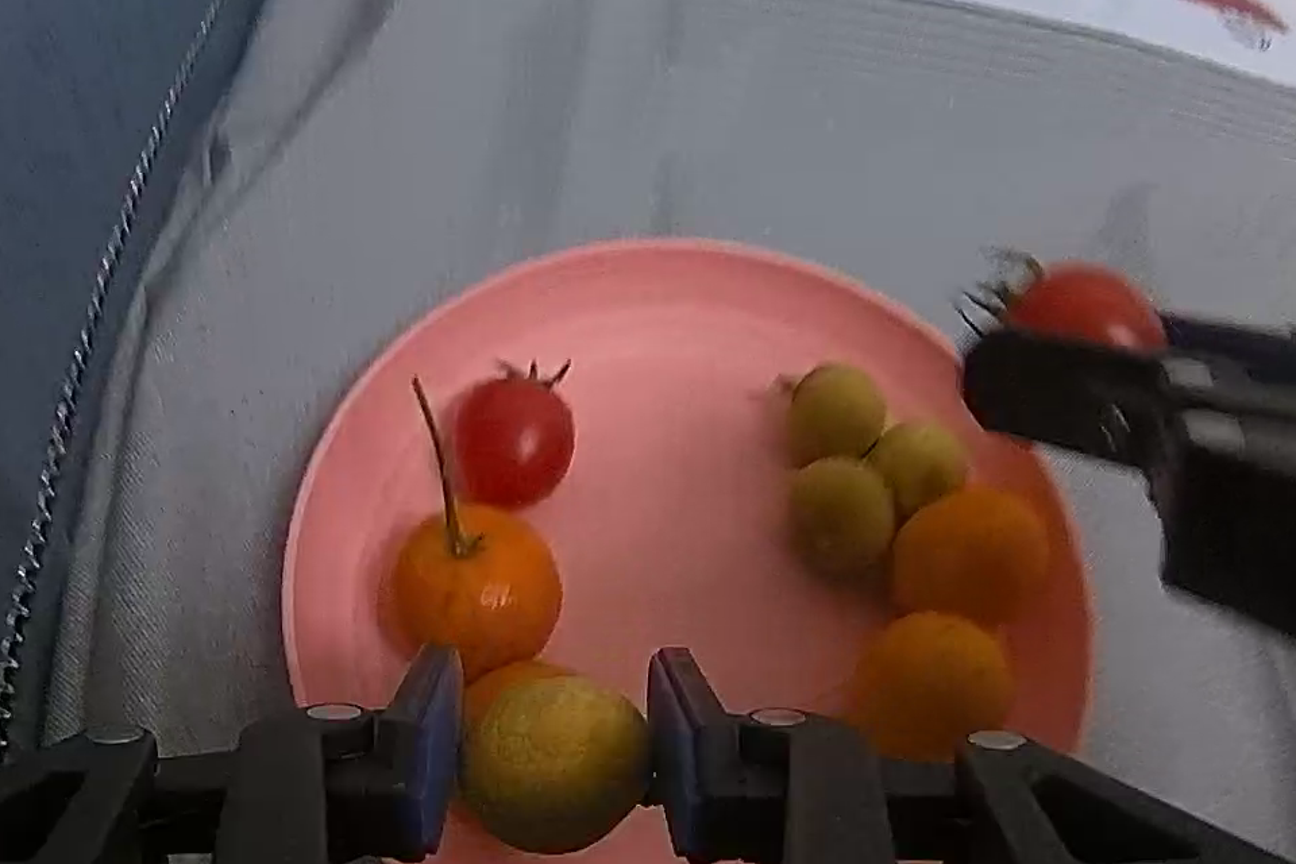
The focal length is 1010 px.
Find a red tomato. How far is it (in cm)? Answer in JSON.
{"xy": [508, 429], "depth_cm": 24.8}
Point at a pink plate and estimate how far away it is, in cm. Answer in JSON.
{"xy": [681, 338], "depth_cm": 28.2}
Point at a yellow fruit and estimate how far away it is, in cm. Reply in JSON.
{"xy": [554, 764], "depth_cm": 13.5}
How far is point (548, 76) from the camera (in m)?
0.348
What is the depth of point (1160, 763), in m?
0.230
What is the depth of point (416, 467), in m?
0.253
